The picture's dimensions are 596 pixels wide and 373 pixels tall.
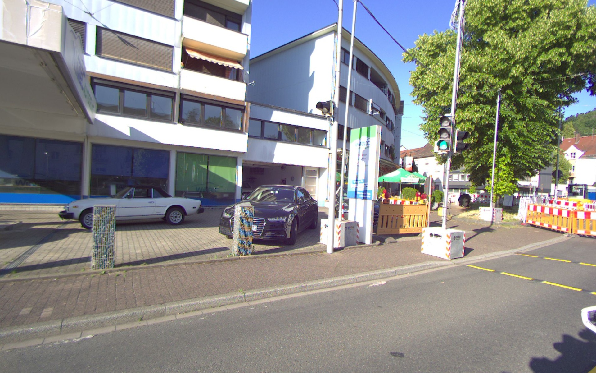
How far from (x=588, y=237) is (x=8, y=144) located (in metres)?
23.1

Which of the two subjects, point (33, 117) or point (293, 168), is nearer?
point (33, 117)

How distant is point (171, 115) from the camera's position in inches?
602

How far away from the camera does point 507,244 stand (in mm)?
9249

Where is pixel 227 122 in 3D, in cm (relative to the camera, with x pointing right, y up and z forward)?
(-459, 400, 1934)

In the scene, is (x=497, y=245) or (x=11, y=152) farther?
(x=11, y=152)

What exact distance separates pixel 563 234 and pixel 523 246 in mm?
4485

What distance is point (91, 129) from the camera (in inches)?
535

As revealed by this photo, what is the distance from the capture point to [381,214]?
9305 millimetres

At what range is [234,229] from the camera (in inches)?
237

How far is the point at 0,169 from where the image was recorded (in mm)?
12665

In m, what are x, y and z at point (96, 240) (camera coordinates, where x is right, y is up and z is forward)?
(-3.25, -0.79, 4.87)

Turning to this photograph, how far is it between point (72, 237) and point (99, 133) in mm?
8310

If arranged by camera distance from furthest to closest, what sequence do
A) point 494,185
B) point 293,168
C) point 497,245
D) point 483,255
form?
point 293,168 → point 494,185 → point 497,245 → point 483,255

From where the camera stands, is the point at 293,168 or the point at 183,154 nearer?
the point at 183,154

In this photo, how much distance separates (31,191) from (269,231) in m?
12.5

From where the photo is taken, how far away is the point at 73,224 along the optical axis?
9.22 m

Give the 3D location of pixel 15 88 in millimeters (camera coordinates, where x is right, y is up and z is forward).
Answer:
(-8879, 3000, 9510)

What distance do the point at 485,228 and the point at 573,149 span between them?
82697 millimetres

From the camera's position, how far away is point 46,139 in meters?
13.4

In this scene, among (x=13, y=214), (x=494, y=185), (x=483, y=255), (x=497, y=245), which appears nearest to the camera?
(x=483, y=255)

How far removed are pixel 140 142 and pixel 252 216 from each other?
11.0m

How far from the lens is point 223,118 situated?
20170 mm
